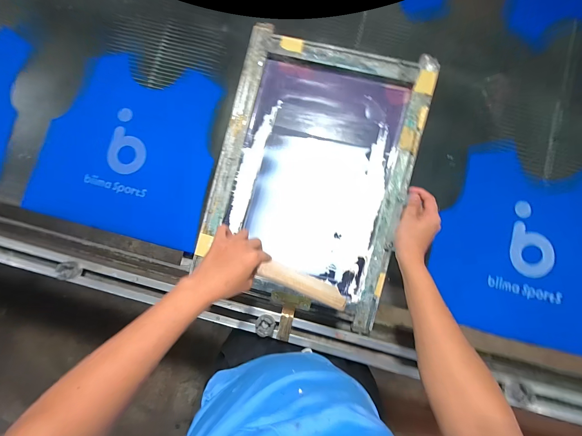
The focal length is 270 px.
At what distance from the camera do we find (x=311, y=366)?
39.8cm

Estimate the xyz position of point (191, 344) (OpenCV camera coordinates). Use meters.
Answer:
(-0.484, 0.618, 1.304)

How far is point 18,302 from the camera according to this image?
4.927ft

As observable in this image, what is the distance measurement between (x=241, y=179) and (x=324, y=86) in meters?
0.280

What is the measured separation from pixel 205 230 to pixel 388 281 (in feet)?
1.354

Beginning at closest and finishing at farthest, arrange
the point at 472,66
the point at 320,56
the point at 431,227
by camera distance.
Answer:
the point at 431,227
the point at 320,56
the point at 472,66

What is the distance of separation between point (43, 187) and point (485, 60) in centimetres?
108.4

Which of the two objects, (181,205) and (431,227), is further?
(181,205)

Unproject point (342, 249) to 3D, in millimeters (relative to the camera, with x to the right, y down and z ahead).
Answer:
(112, 68, 581)

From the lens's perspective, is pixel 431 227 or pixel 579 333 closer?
pixel 431 227

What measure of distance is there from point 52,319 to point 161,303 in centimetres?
181.4

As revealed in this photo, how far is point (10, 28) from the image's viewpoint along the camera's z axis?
0.718 m

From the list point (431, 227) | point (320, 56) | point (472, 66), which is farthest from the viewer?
point (472, 66)

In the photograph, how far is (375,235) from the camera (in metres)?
0.561

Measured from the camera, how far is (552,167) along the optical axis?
58.2 cm

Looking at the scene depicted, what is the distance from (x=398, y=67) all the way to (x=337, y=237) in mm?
378

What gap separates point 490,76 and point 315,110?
0.413 metres

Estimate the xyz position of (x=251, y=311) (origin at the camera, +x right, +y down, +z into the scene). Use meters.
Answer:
(-0.082, 0.196, 0.561)

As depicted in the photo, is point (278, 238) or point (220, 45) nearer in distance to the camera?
point (278, 238)

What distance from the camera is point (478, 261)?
66.1 cm

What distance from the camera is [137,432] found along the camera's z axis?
1411mm

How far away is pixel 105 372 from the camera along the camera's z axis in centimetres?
29.6

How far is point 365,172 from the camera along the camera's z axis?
1.901 ft
